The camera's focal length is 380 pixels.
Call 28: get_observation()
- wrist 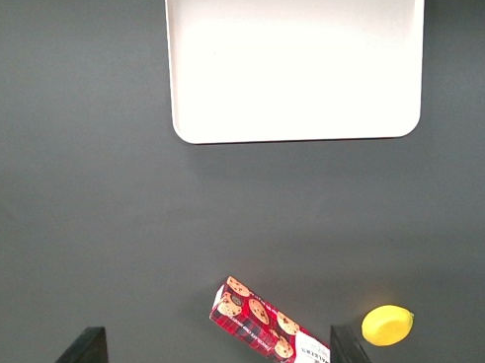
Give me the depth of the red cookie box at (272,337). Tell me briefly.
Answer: 22.2 inches from the camera.
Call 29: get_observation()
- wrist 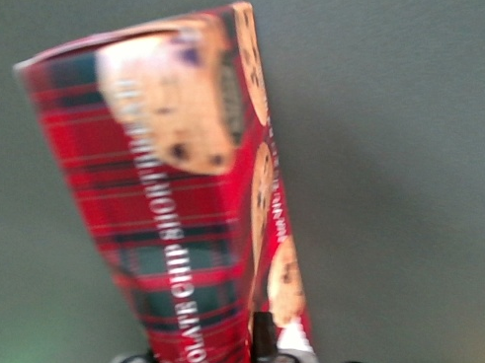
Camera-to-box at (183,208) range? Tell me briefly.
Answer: Estimated at 3.5 inches.
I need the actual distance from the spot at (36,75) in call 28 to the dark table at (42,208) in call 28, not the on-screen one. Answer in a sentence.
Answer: I'd say 8.5 inches.
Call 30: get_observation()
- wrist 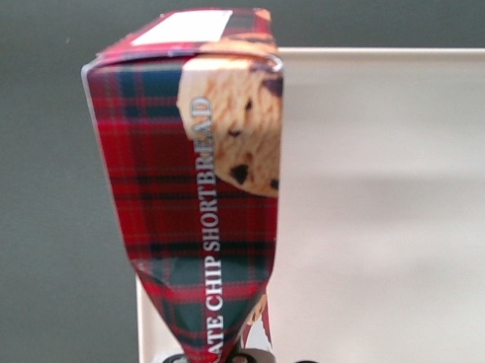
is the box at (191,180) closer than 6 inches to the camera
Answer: yep
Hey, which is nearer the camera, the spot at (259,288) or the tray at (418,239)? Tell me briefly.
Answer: Looks like the spot at (259,288).
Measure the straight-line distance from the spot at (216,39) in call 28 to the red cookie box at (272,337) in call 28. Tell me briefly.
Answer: Looks like 18.2 inches.
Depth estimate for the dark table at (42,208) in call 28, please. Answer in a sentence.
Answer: The depth is 25.2 inches.
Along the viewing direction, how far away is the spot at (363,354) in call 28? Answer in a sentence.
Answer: It's 4.6 inches away.
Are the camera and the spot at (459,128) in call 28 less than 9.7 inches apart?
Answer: nope
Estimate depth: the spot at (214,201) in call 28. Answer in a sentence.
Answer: The depth is 24.7 inches.
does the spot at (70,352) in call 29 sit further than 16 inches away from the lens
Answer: nope
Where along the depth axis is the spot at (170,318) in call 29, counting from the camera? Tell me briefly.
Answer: About 4.0 inches.
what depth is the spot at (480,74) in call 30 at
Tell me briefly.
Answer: Depth: 10.3 inches.
